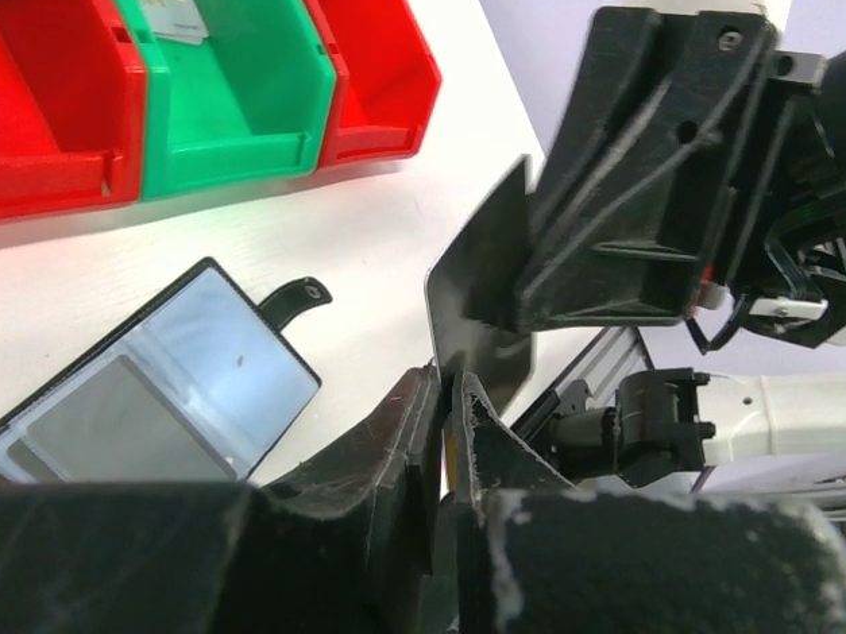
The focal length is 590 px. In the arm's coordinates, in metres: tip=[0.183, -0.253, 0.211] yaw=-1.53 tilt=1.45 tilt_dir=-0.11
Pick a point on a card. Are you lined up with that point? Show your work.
Card: pixel (486, 275)
Spot straight below the gripper: (118, 485)
Gap right in the image ≈ 0.001 m
Gap up in the image ≈ 0.028 m
Image right, in the arm's axes = (cos(yaw), sin(yaw)) = (cos(-1.53), sin(-1.53)) = (0.041, -0.999)
Image up, in the arm's axes = (-sin(yaw), cos(yaw)) = (0.999, 0.041)
Move = gap right × image right + gap up × image up = 0.001 × (0.041, -0.999) + 0.028 × (0.999, 0.041) = (0.028, 0.000) m
Target = tip + move = (0.183, -0.253) + (0.028, 0.000) = (0.211, -0.253) m
Distance to move = √(0.028² + 0.000²) = 0.028 m
Lined up (within 0.02 m)? 0.028 ≥ 0.02, so no
